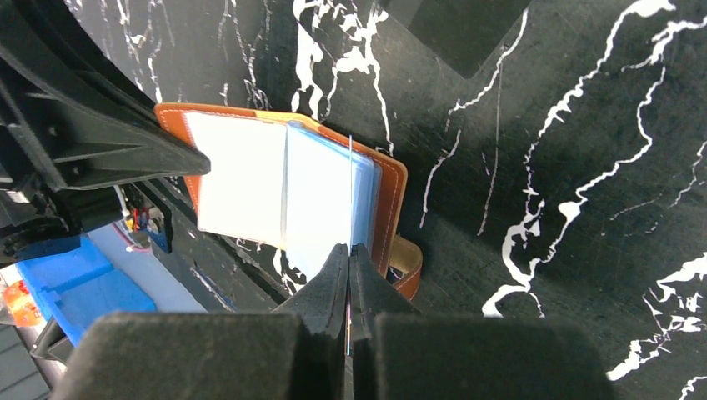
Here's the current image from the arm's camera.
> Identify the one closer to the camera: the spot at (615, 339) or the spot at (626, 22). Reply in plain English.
The spot at (626, 22) is the nearer one.
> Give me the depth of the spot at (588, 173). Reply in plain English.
Maybe 0.127m.
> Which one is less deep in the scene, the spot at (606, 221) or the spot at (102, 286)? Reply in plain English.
That would be the spot at (606, 221).
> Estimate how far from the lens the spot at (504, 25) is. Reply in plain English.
Roughly 0.125m.
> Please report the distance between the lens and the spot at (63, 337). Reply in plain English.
About 0.578m.
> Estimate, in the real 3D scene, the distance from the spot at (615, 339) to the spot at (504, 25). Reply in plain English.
I'd say 0.128m.
